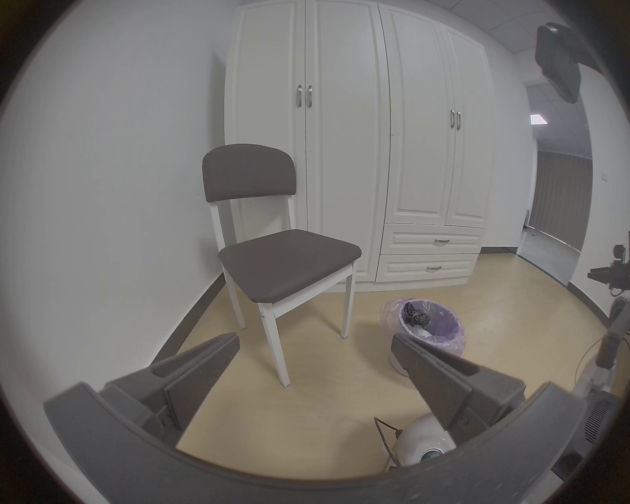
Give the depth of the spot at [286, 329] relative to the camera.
About 77.7 cm.
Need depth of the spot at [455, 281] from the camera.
About 100.9 cm.
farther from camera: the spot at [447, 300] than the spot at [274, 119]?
Yep.
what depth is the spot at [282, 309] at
About 39.2 cm.
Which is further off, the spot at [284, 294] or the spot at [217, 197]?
The spot at [217, 197].
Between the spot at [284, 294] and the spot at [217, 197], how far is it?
About 42.0 cm.
